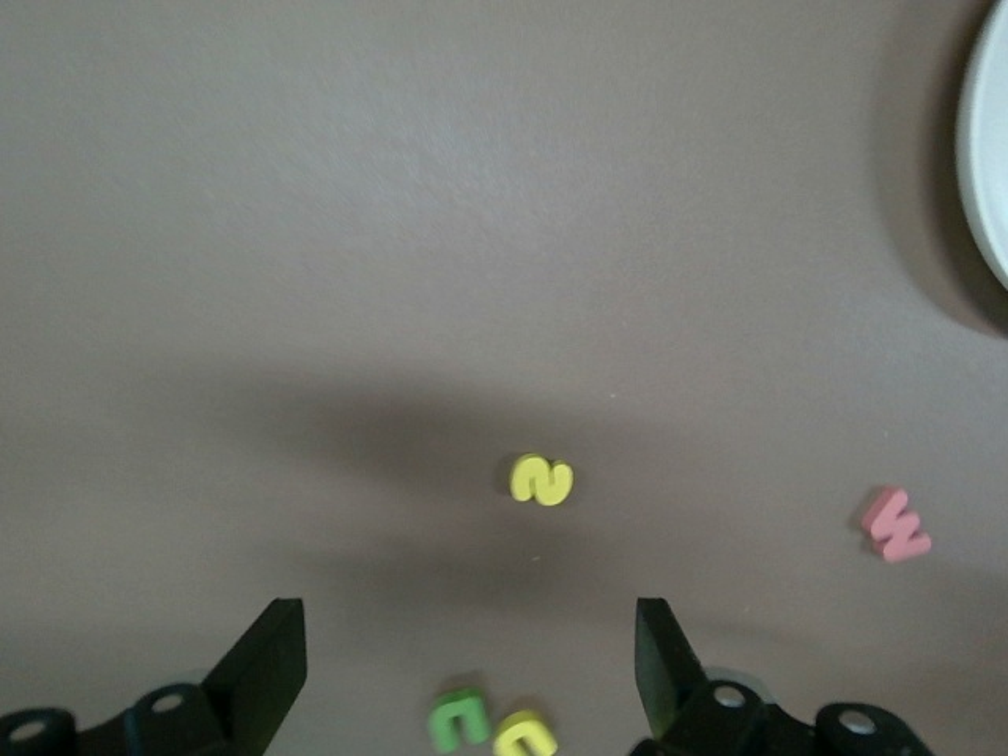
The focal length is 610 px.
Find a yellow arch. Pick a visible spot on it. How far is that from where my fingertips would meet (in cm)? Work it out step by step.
Where the fingertips would meet: pixel (470, 615), depth: about 16.4 cm
Yellow arch: pixel (523, 734), depth: about 27.6 cm
Ahead = object depth - fingertip depth = 27.6 - 16.4 = 11.2 cm
Right of the fingertips: about 1.7 cm
Down from the fingertips: about 9.7 cm
Straight-line distance = sqrt(ahead^2 + right^2 + down^2) = sqrt(11.2^2 + 1.7^2 + 9.7^2) = 14.9 cm
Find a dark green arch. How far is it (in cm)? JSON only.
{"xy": [459, 718], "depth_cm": 27.7}
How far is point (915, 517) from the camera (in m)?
0.287
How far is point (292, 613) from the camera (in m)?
0.145
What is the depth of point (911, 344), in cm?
27.7
